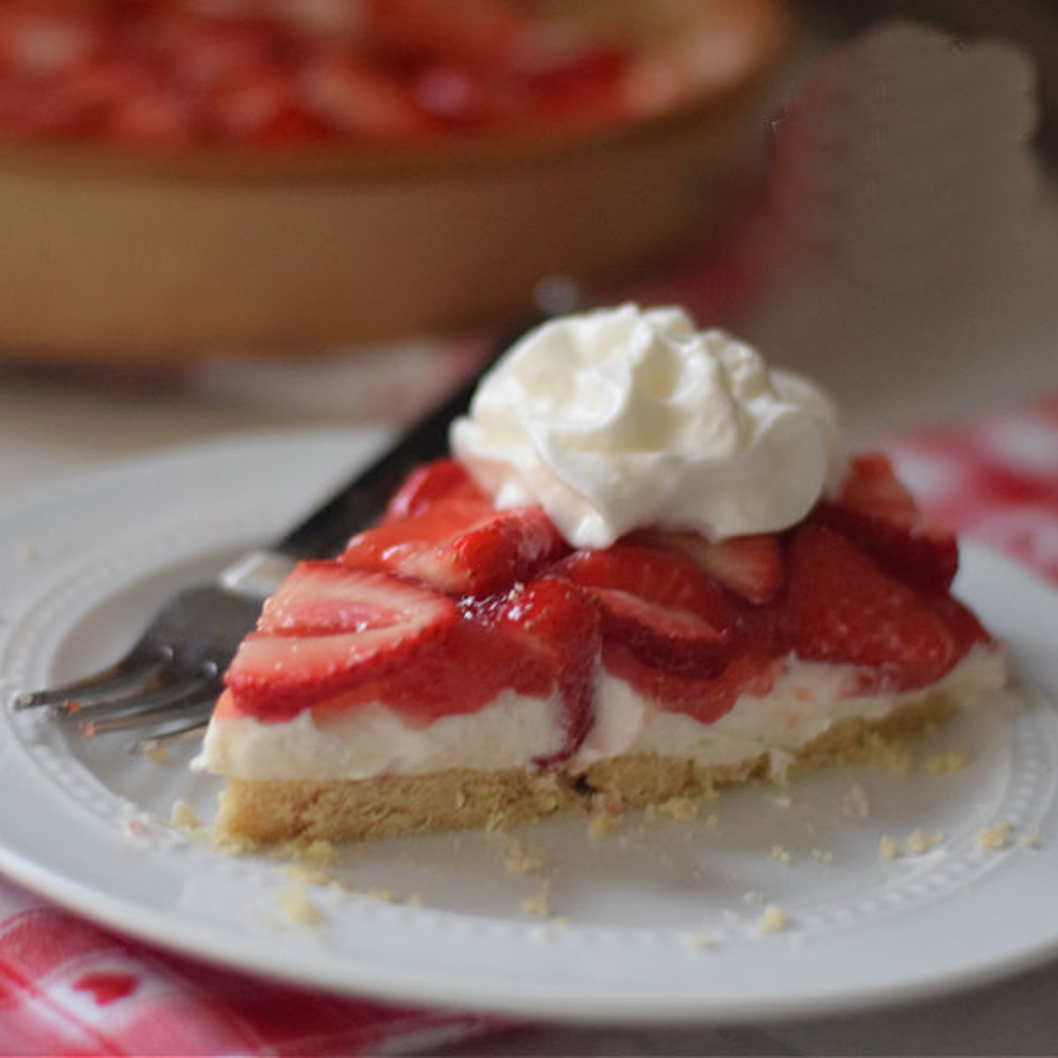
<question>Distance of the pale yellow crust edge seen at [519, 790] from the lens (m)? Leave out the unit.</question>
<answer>0.323</answer>
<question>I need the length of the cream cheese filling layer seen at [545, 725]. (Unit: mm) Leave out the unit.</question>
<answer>112</answer>
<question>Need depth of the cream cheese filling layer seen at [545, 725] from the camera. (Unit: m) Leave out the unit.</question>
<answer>0.322</answer>
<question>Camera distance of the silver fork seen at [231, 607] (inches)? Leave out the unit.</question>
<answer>13.7</answer>
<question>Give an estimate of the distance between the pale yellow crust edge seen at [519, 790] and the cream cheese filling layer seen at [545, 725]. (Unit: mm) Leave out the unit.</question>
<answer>10</answer>
